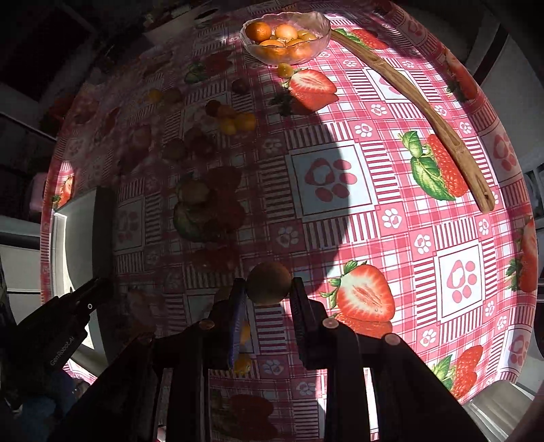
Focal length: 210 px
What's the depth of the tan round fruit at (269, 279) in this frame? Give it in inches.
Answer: Approximately 4.4in
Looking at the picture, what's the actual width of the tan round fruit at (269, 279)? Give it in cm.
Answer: Approximately 2.5cm
